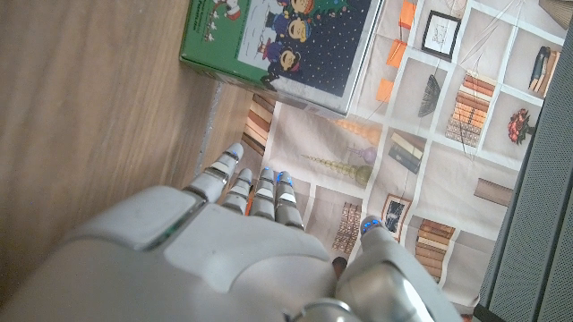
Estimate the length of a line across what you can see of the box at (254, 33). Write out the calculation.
True span ≈ 15.0 cm
Edges: (187, 17), (363, 61)
Span in pixels = √((363 − 187)² + (61 − 17)²) = 181 px
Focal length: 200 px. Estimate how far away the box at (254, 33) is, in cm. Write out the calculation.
Distance = focal length × true span ÷ span in pixels = 200 × 15.0 ÷ 181 = 16.6 cm
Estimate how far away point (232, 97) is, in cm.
34.9
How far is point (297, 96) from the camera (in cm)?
17.6
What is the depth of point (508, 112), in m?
0.58
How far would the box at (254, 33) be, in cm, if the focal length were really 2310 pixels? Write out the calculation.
Distance = focal length × true span ÷ span in pixels = 2310 × 15.0 ÷ 181 = 191.4 cm
